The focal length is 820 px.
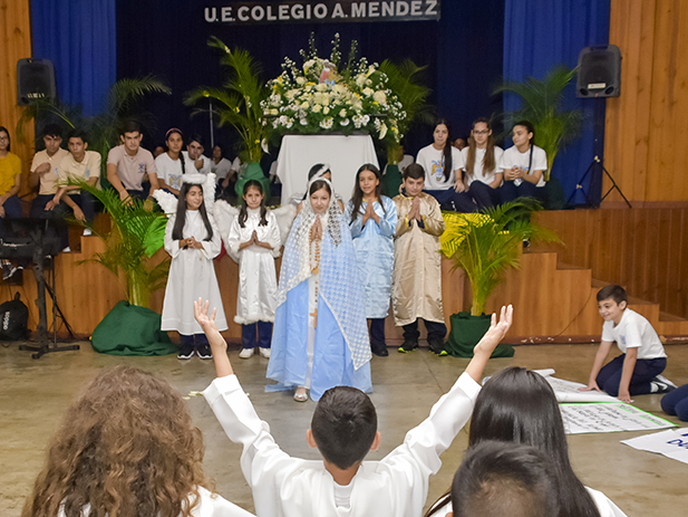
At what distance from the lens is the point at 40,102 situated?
746 centimetres

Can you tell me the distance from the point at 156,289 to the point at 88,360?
0.88 m

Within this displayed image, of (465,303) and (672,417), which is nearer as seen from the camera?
(672,417)

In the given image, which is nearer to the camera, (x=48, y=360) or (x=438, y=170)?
(x=48, y=360)

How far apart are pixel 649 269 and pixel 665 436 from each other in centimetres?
351

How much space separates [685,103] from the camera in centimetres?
745

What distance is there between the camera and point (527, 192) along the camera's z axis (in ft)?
22.8

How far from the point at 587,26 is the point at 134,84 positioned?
4278 millimetres

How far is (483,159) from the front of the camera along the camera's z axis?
23.5 ft

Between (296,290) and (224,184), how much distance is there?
332cm

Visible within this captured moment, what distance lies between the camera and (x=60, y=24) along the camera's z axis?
795 cm

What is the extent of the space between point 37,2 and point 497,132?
471 cm

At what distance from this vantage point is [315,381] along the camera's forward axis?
15.6ft

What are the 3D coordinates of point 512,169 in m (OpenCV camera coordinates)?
(1.39, -0.74, 6.93)

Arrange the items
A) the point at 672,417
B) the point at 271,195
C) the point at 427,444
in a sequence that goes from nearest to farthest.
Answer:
the point at 427,444 < the point at 672,417 < the point at 271,195

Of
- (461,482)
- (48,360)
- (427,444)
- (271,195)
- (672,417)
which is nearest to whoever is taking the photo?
(461,482)

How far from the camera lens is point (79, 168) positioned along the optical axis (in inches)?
273

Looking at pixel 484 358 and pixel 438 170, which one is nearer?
pixel 484 358

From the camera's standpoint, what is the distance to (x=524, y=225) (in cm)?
613

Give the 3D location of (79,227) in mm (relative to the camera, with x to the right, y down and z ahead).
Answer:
(-2257, -267, 6864)

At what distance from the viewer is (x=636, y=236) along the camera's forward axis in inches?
291

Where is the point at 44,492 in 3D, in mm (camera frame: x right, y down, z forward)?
(-543, 424, 1450)

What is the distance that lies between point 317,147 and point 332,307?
233 cm
